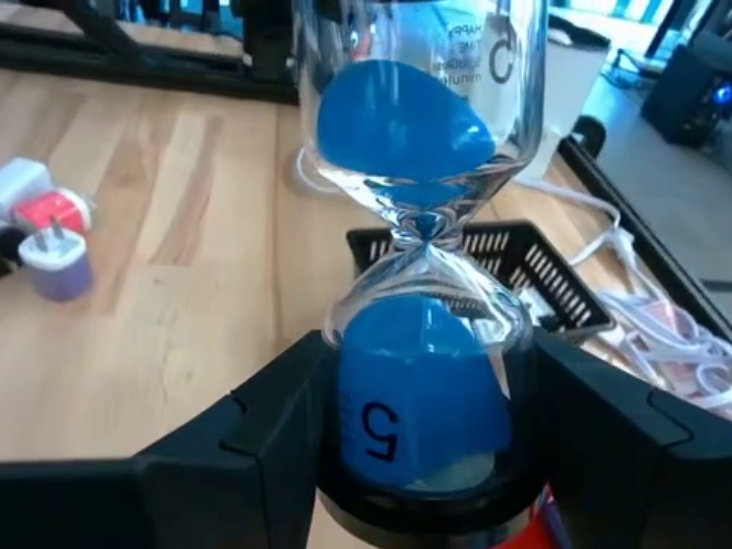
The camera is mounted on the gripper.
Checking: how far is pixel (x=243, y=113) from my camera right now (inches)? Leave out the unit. 20.9
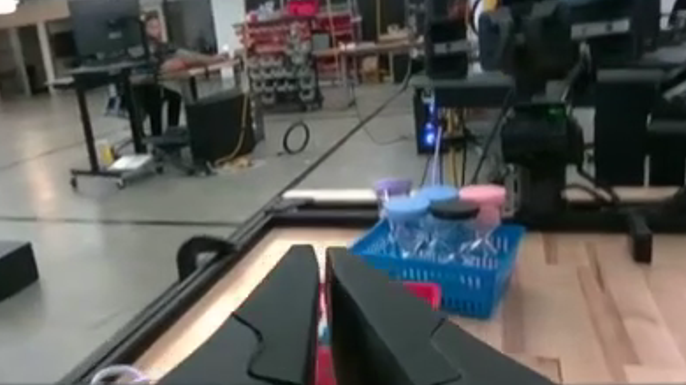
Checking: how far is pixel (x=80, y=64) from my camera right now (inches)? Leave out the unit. 133.9
